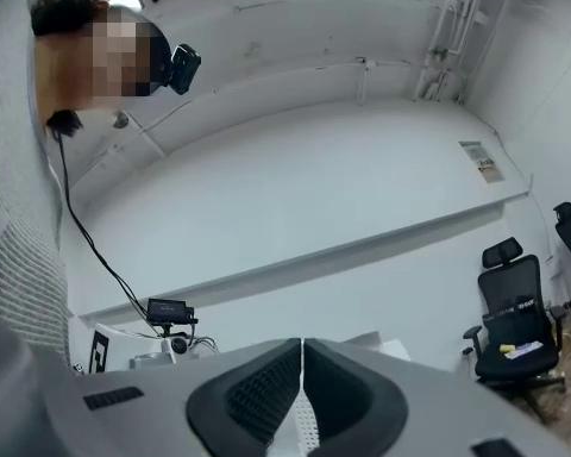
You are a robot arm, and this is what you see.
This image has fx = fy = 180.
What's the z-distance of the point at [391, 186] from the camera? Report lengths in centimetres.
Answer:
132.7 cm, roughly.
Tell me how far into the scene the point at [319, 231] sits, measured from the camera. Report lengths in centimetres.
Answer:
Its depth is about 126.3 cm.
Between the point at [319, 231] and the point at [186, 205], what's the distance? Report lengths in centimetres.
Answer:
Just about 123.8 cm.
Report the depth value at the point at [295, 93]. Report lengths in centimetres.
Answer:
The camera is 178.2 cm from the point at [295, 93].
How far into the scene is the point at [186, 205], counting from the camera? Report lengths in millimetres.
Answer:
Around 1594 mm.
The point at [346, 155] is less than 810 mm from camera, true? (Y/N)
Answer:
N
